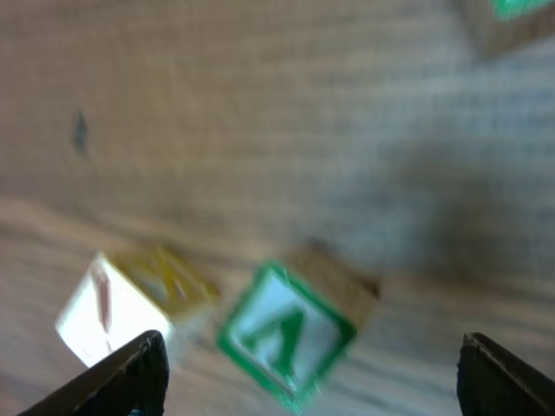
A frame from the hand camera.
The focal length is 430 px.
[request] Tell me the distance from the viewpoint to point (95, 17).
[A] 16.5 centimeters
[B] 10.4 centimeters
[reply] A
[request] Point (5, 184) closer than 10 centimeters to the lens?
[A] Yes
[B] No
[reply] B
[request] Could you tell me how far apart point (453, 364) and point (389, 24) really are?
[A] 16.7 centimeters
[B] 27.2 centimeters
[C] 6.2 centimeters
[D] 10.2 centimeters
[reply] D
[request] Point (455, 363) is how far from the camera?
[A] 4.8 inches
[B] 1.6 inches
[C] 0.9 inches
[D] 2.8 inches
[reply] A
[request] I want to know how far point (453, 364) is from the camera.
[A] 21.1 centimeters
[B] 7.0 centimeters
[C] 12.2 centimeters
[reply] C
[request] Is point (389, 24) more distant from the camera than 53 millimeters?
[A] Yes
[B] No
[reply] A
